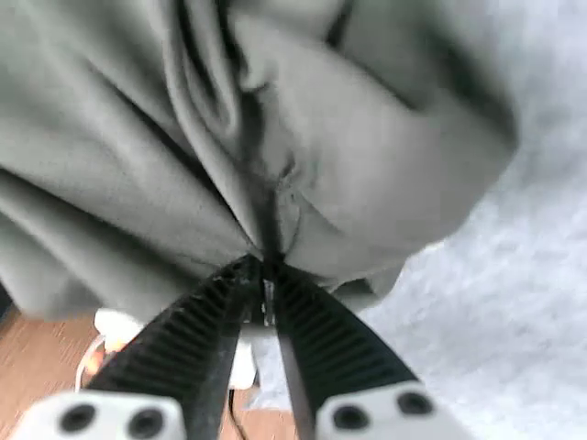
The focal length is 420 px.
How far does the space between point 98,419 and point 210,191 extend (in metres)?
0.091

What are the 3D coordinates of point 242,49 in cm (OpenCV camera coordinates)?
(-1.2, -4.4, 11.3)

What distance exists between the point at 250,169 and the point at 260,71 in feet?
0.114

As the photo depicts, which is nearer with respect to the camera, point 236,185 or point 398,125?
point 398,125

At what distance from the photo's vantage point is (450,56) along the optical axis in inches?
3.95

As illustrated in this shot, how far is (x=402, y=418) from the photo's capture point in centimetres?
7.3

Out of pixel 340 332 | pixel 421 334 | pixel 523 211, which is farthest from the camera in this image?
pixel 421 334

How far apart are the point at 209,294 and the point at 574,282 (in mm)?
131

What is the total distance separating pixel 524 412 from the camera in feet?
0.788

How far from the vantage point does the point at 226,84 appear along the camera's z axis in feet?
0.386

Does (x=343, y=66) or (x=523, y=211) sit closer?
(x=343, y=66)

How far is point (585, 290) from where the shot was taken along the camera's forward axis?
0.502 ft

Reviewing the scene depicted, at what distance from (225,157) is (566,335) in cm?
16.0

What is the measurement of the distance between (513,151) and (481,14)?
39 mm

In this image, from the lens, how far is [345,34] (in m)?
0.103

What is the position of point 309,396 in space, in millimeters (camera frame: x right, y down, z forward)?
(4, 36, 83)

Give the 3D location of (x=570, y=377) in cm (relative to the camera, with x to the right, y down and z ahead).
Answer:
(13.6, 7.9, 20.1)

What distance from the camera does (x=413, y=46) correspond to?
101 millimetres

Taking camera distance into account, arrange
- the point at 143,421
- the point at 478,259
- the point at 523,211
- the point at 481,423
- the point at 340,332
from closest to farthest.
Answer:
the point at 143,421
the point at 340,332
the point at 523,211
the point at 478,259
the point at 481,423

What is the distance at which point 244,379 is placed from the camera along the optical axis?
28.2 cm

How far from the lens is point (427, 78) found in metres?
0.104

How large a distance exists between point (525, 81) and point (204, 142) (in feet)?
0.295
